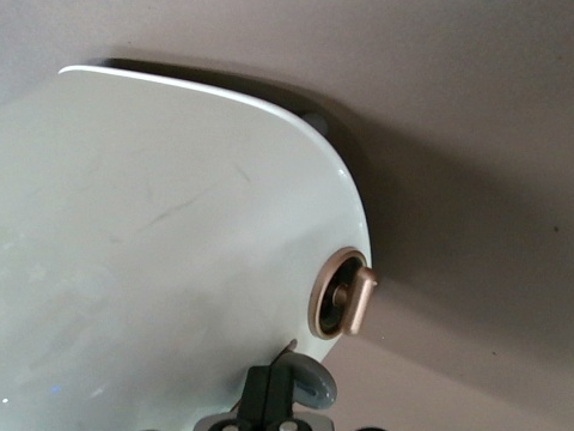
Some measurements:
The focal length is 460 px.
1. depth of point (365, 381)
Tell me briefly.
31.1 centimeters from the camera.
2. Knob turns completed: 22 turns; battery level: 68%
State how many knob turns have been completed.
22 turns
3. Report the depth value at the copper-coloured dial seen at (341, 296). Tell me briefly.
About 18.3 centimeters.
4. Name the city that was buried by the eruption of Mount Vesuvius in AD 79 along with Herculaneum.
Pompeii was buried along with Herculaneum by the eruption of Mount Vesuvius in AD 79.
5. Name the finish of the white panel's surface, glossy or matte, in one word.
Glossy
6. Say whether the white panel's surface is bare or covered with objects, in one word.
Bare
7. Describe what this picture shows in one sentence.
A glossy white panel with a rounded corner and a copper-coloured knob stands out against a plain brownish-grey surface, with part of a dark gripper at the bottom edge.
